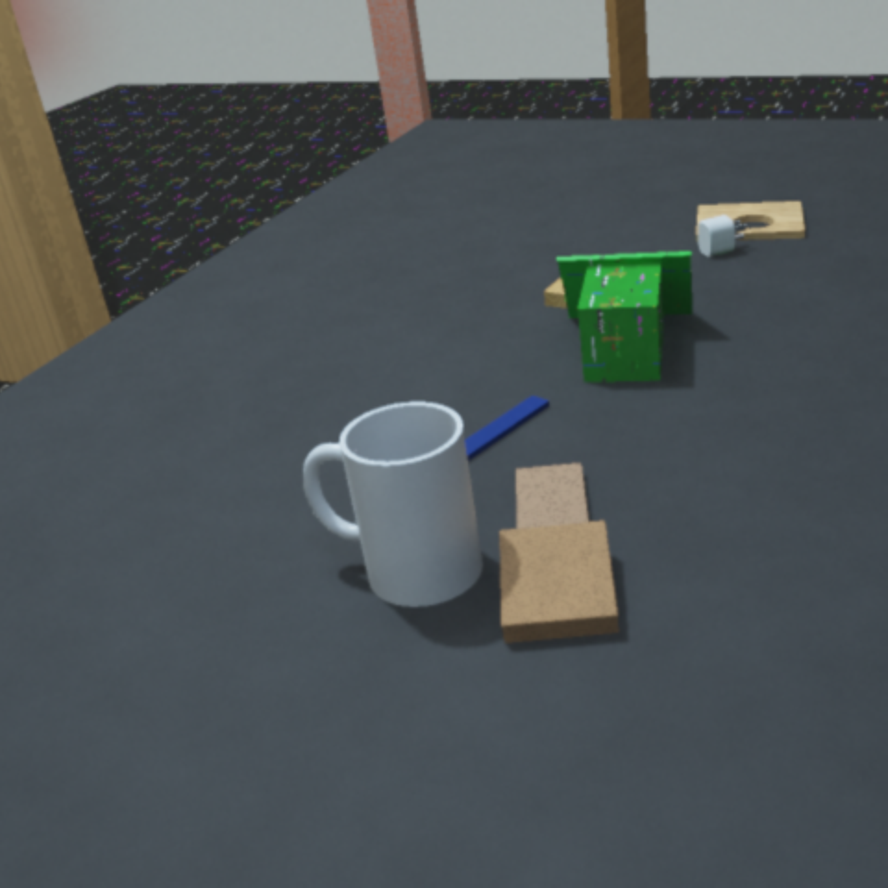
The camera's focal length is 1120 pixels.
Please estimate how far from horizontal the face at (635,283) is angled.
Approx. 0°

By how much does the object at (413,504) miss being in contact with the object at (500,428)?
Approx. 81mm

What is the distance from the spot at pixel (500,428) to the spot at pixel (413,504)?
Approx. 211mm

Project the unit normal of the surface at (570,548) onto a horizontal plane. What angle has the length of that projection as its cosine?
Approx. 82°

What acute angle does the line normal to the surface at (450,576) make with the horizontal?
Approx. 0°

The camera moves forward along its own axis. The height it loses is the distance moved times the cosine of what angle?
Approx. 60°

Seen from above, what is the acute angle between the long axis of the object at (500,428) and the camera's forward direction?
Approx. 48°

